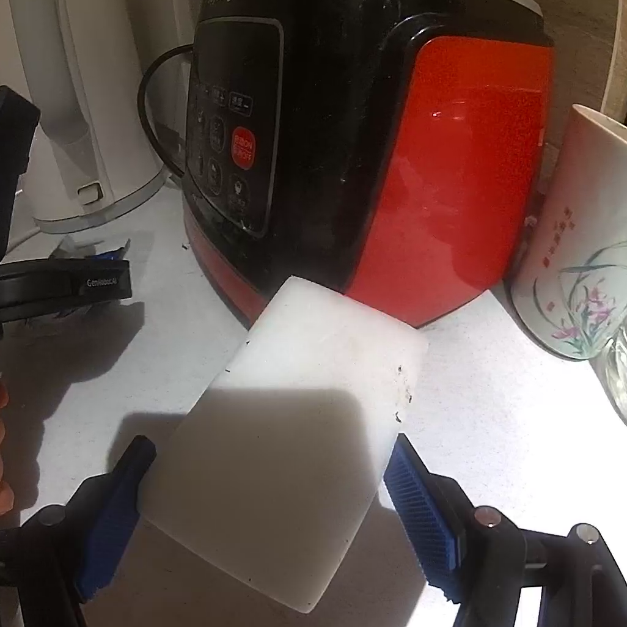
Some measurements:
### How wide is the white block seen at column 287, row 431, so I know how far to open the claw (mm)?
58mm

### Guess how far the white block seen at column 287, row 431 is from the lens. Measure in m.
0.105m

